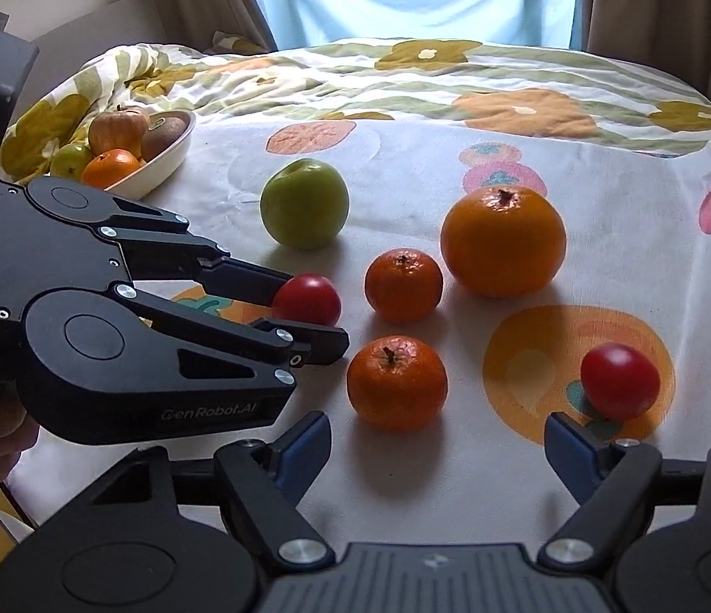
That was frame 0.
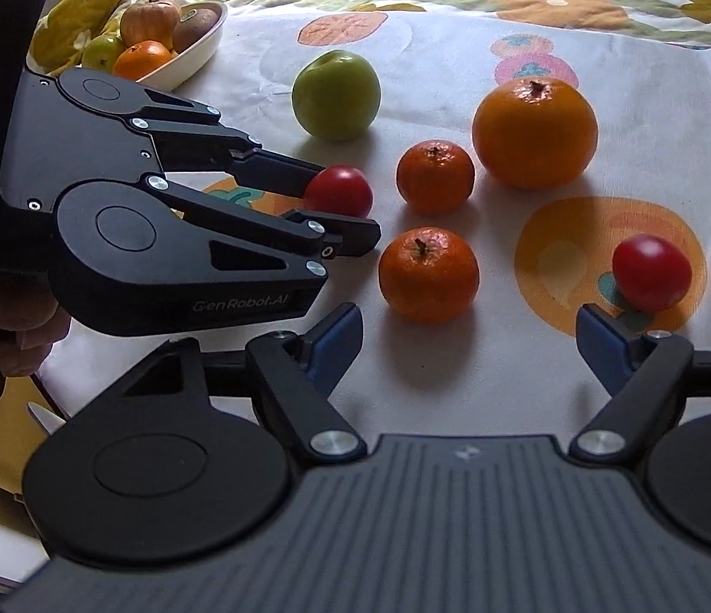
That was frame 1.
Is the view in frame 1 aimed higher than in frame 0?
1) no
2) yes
1) no
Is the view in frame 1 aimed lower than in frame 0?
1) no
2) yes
2) yes
